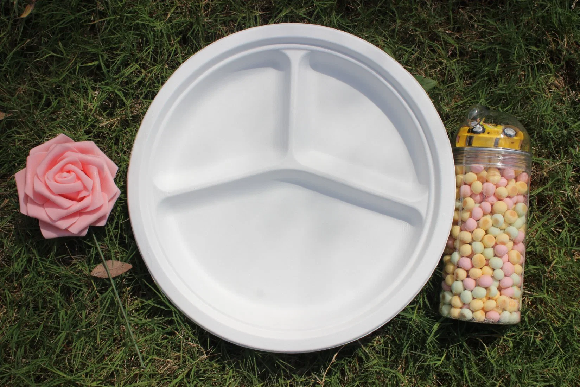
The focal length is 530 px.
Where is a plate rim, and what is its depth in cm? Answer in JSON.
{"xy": [435, 151], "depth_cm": 41.4}
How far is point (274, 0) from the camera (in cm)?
47.7
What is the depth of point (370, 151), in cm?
43.1
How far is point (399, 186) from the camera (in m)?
0.427
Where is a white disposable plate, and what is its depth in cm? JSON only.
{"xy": [290, 186], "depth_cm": 43.3}
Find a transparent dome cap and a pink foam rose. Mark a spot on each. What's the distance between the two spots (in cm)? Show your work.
Transparent dome cap: pixel (492, 130), depth ≈ 41.4 cm
Pink foam rose: pixel (67, 186), depth ≈ 41.5 cm
Difference across the image ≈ 33.4 cm
Depth difference = 41.5 − 41.4 = 0.1 cm
Distance = √(difference across the image² + depth difference²) = √(33.4² + 0.1²) = 33.4 cm
